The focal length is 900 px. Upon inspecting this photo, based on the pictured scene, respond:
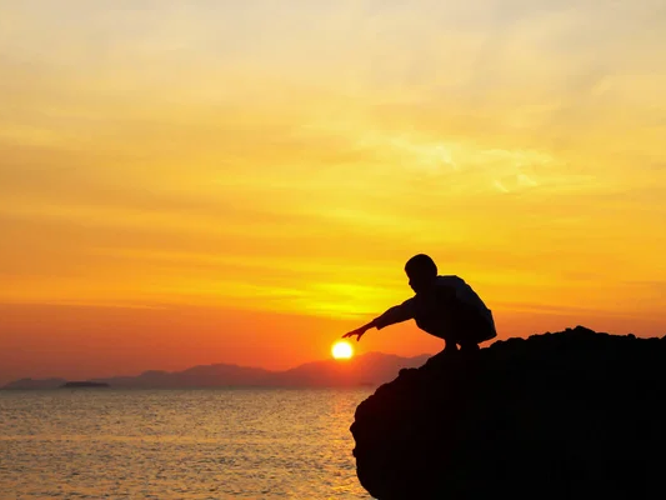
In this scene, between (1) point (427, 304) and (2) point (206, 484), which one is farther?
(2) point (206, 484)

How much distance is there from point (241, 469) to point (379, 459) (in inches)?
2302

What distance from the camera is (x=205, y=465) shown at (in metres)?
70.8

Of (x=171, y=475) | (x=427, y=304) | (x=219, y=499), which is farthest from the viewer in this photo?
(x=171, y=475)

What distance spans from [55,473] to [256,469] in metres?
14.8

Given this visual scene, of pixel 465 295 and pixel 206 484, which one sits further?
pixel 206 484

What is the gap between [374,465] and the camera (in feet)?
39.9

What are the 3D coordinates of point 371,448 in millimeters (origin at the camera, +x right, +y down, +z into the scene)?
(528, 2700, 12320)

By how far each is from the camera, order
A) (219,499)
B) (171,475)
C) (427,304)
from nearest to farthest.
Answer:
(427,304) → (219,499) → (171,475)

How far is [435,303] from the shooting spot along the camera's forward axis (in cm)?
1225

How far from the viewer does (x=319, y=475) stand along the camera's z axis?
209 feet

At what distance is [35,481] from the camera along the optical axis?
6077 centimetres

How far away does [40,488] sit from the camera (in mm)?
58100

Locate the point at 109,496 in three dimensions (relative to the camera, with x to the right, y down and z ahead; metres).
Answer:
(-13.23, 14.61, 53.30)

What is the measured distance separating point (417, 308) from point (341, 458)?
67.2m

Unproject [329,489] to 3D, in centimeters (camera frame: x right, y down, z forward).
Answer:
(-23, 1492, 5631)

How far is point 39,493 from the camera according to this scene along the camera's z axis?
55827 millimetres

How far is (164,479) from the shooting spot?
61291 millimetres

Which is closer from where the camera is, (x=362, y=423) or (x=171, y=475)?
(x=362, y=423)

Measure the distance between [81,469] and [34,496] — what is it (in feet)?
46.8

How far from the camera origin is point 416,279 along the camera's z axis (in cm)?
1231

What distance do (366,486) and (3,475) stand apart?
2321 inches

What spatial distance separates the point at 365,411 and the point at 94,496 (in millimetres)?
45499
